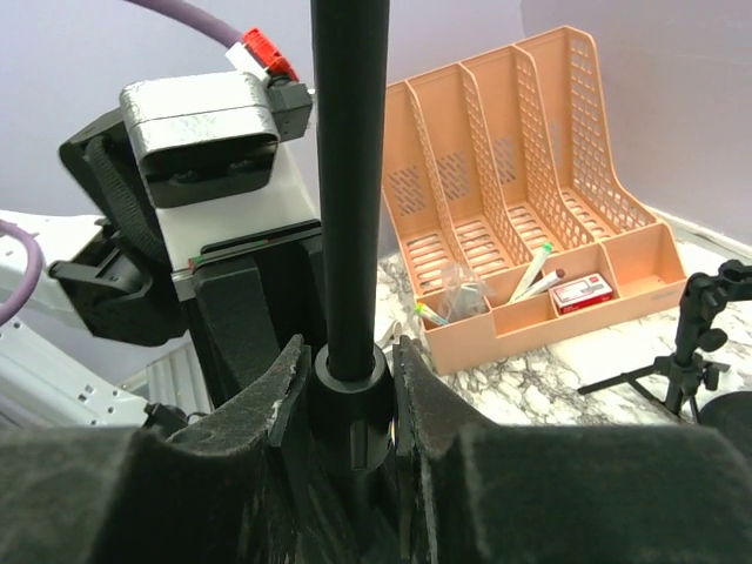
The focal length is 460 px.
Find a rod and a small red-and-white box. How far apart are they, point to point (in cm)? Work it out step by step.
Rod: pixel (350, 28), depth ~ 7.2 cm
Small red-and-white box: pixel (589, 290), depth ~ 58.4 cm
Gap across the image ~ 27.6 cm
Depth gap = 58.4 - 7.2 = 51.2 cm
Straight-line distance = sqrt(gap across the image**2 + depth gap**2) = sqrt(27.6**2 + 51.2**2) = 58.2 cm
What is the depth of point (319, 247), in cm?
16.7
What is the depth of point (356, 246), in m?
0.095
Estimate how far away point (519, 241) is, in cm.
63.6
